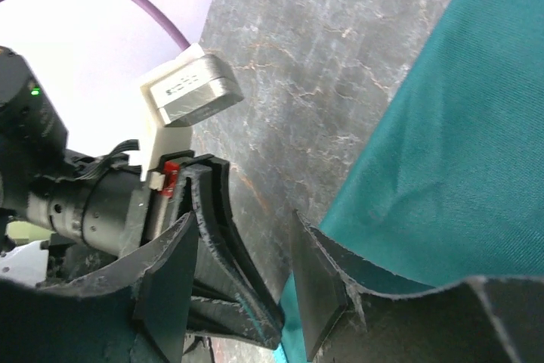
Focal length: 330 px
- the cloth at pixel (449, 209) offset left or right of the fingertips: right: 8.1 cm
